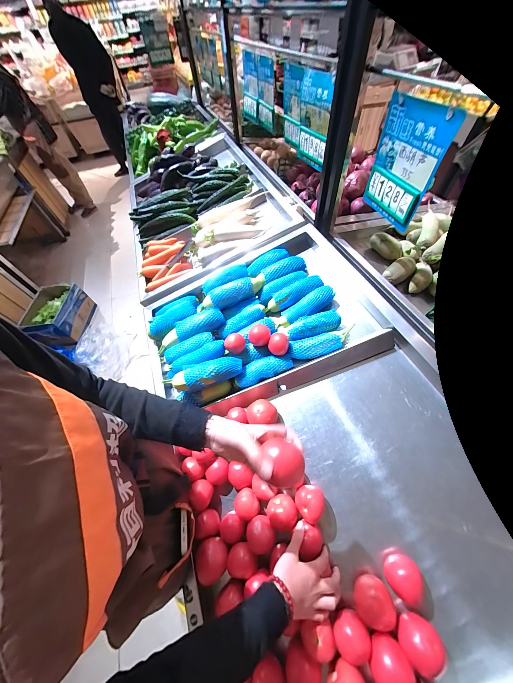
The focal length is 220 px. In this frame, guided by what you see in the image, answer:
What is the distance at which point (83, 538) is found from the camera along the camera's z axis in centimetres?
18.5

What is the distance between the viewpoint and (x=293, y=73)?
0.88 metres

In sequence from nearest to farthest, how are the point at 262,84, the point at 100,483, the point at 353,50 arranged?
the point at 100,483 < the point at 353,50 < the point at 262,84

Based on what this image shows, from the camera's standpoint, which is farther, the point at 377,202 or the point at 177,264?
the point at 177,264

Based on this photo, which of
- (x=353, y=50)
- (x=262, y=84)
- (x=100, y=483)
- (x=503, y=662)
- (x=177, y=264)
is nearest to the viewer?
(x=100, y=483)

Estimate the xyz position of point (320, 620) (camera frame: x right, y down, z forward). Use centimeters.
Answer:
(11.6, 50.6, 40.7)

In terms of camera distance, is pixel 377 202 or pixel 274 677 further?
pixel 377 202

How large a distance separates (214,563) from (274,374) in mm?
449

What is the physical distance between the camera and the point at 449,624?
40.6 centimetres

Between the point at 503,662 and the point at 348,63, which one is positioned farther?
the point at 348,63

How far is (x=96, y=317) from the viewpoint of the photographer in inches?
76.26

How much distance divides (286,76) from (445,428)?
1449 mm

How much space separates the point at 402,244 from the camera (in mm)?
946

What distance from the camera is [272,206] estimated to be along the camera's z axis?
3.661 feet

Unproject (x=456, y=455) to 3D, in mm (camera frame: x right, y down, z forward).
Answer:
(447, 255, 500)

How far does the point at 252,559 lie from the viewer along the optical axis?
0.49 metres

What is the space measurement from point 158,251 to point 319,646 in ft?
4.41

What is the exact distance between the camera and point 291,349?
2.272 feet

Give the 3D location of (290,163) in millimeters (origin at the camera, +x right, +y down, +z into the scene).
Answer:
(199, -1044, 1311)

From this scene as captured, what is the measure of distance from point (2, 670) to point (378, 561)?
0.59 meters

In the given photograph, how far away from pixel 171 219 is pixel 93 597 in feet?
4.46

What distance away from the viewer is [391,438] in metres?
0.56

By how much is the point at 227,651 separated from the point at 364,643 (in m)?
0.28
